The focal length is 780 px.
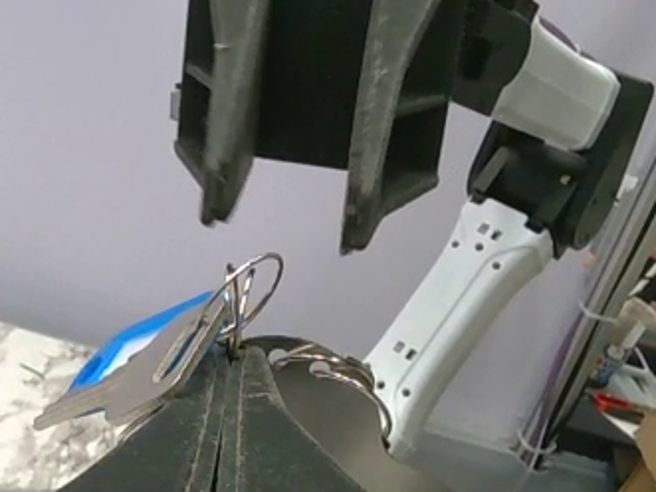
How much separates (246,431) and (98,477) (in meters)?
0.022

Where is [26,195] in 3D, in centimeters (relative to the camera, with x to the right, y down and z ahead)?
(-31.5, -5.3, 79.0)

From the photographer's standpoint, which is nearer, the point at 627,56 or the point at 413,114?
the point at 413,114

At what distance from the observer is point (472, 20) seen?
32.0 centimetres

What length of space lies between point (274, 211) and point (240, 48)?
0.623 metres

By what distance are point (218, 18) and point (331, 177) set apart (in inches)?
23.89

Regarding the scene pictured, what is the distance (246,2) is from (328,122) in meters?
0.053

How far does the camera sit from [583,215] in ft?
1.772

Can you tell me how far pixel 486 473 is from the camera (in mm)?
813

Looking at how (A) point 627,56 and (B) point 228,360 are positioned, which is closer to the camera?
(B) point 228,360

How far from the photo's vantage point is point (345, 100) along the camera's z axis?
0.220 meters

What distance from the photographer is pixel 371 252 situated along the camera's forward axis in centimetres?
81.1

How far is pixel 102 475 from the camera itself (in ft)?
0.273

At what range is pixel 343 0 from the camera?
0.693ft

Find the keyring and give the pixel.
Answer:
(254, 286)

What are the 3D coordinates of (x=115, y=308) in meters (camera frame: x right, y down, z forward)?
(-0.232, 0.068, 0.832)

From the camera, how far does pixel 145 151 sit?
2.544 ft

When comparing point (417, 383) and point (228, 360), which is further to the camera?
point (417, 383)
